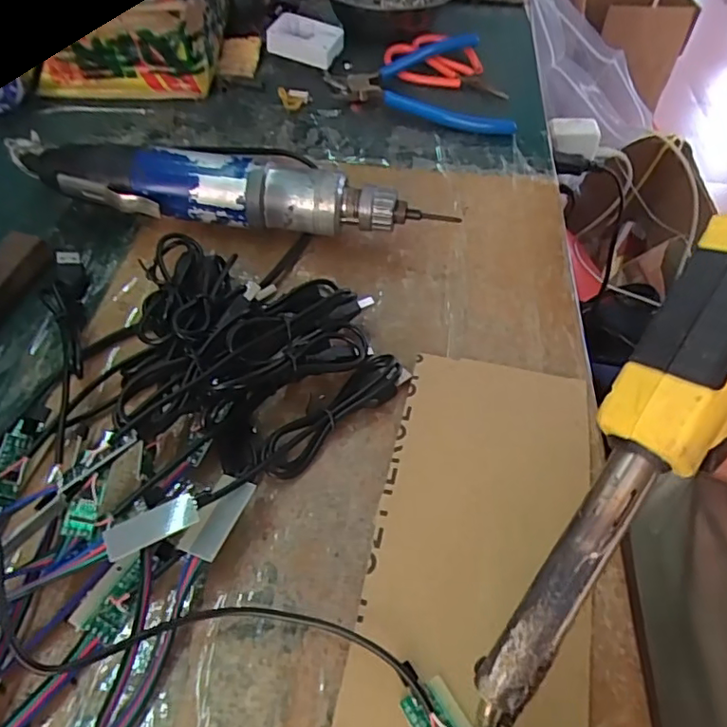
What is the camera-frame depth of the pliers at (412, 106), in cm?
46.6
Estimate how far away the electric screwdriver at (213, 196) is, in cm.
33.8
